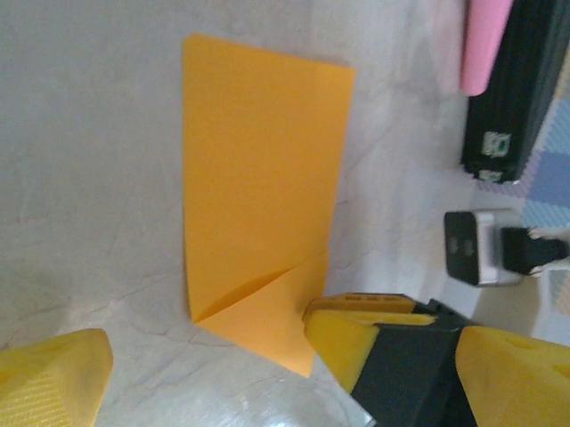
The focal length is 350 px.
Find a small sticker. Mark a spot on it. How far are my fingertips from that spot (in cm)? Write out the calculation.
Where the fingertips would meet: pixel (282, 346), depth ≈ 9.3 cm
Small sticker: pixel (494, 142), depth ≈ 39.5 cm
Ahead = object depth - fingertip depth = 39.5 - 9.3 = 30.2 cm
Right of the fingertips ≈ 24.4 cm
Down from the fingertips ≈ -11.7 cm
Distance = sqrt(ahead^2 + right^2 + down^2) = sqrt(30.2^2 + 24.4^2 + (-11.7)^2) = 40.5 cm
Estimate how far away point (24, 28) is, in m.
0.073
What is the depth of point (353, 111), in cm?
19.1
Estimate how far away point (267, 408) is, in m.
0.212
